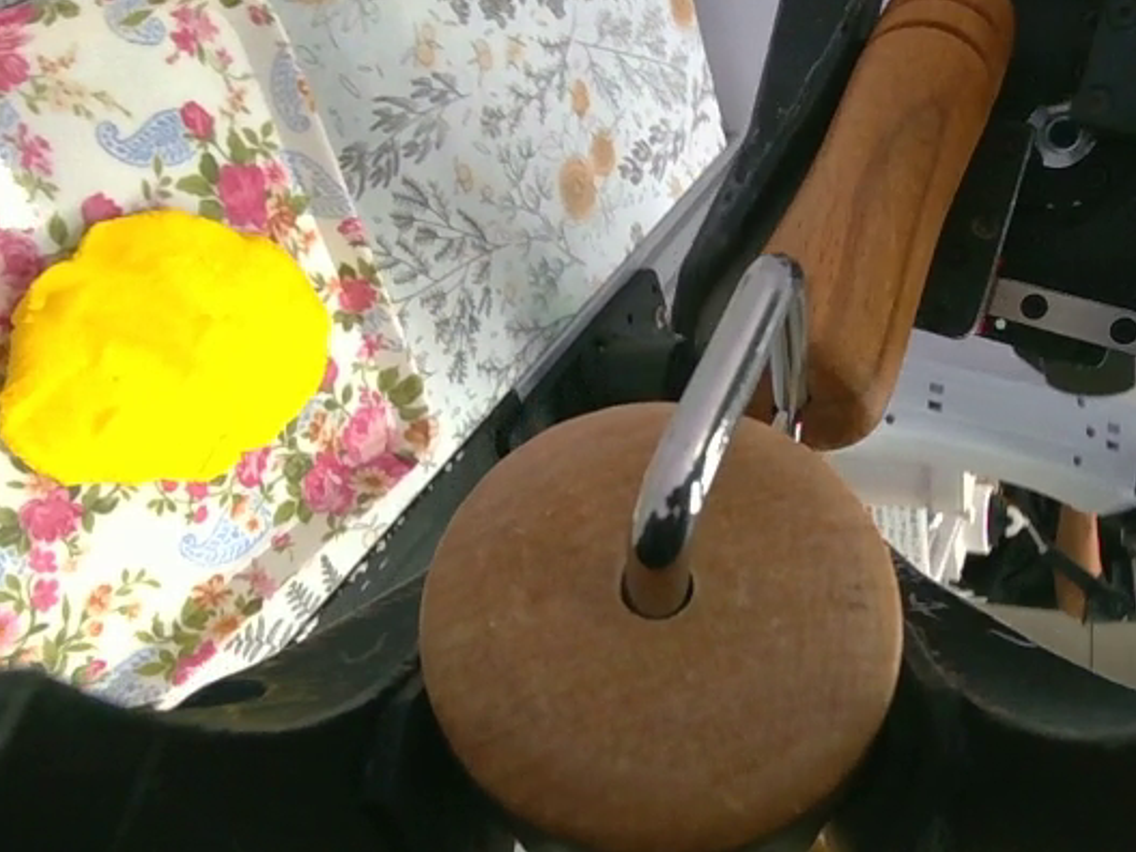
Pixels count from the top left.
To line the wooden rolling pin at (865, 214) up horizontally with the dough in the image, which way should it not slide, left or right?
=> right
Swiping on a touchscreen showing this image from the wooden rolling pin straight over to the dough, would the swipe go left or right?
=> left
